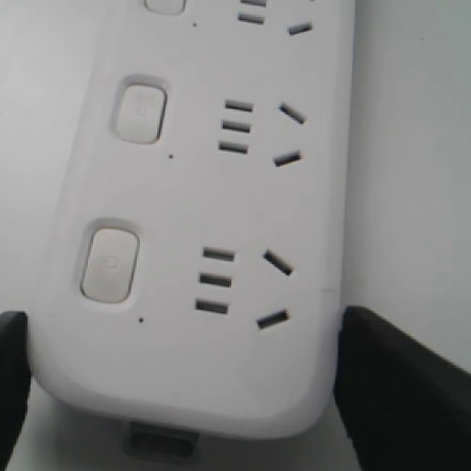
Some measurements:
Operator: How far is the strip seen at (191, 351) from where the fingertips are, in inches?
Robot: approximately 0.4 inches
